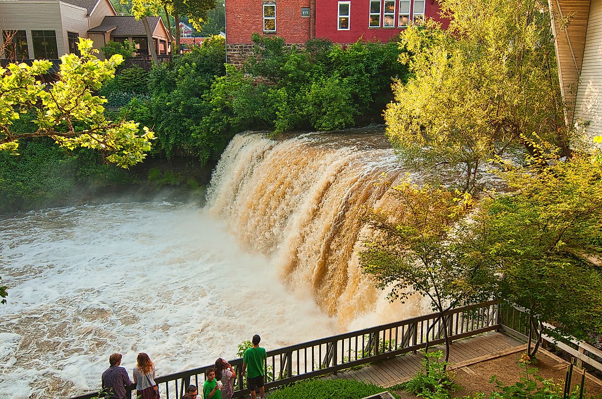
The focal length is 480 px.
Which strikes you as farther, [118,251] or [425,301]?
[118,251]

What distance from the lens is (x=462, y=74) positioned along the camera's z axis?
1085 cm

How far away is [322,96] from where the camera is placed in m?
21.2

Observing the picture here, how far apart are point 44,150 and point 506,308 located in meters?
23.0

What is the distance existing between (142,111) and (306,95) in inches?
361

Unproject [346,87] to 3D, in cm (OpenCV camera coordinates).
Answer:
(213, -525, 2230)

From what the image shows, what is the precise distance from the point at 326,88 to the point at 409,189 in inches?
550

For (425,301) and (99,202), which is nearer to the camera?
(425,301)

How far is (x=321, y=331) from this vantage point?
11.2m

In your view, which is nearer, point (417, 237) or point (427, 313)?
point (417, 237)

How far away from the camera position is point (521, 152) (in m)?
11.8

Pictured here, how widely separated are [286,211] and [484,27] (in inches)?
312

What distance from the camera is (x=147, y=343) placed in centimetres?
1121

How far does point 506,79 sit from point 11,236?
18.6 metres

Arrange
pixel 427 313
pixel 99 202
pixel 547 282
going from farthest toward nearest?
1. pixel 99 202
2. pixel 427 313
3. pixel 547 282

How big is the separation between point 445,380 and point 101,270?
1194cm

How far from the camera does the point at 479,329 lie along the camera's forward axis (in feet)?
30.0

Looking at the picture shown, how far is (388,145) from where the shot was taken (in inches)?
670

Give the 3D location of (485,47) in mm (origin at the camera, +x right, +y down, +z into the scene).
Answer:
(4307, -3551, 11109)

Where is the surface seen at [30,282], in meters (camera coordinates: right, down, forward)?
(-8.33, 2.56, 14.65)

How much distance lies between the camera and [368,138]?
19031 millimetres

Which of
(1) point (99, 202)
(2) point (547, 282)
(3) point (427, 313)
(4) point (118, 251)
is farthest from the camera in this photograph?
(1) point (99, 202)

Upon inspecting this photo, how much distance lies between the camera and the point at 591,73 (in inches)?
444
